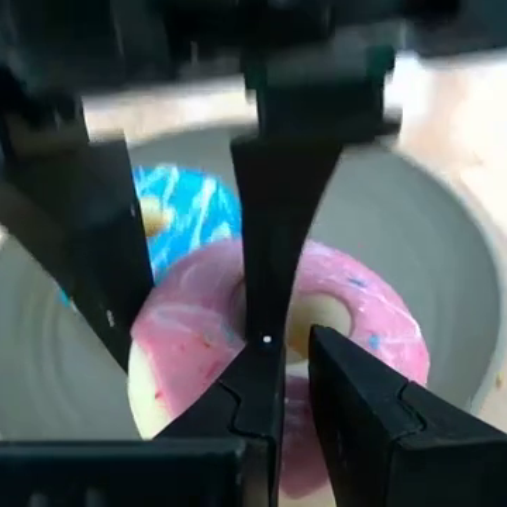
the blue sprinkled donut at (x=182, y=211) offset from fingertips along pointing direction: 0.093 metres
sideways move to the blue sprinkled donut at (x=182, y=211): left: 0.039 metres
L/R offset from the jaws to the pink donut at (x=358, y=310): right: 0.019 metres
claw tip to the grey plate at (x=442, y=240) distance: 0.113 metres
fingers to the pink donut at (x=358, y=310) forward along the gripper's axis: 0.014 metres
